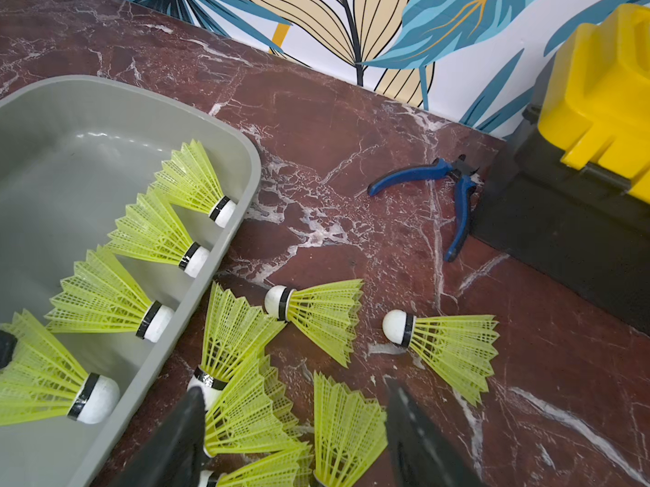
Operator: Swinging the camera right or left would put the yellow lid near (641,106) farther from the centre of view. Which is it?
Robot: left
Operator: Starting at the pinched shuttlecock near (321,307) and applying the offset to the yellow lid near (641,106) twice, on which side of the yellow lid near (641,106) do you land, right or left?
Robot: right
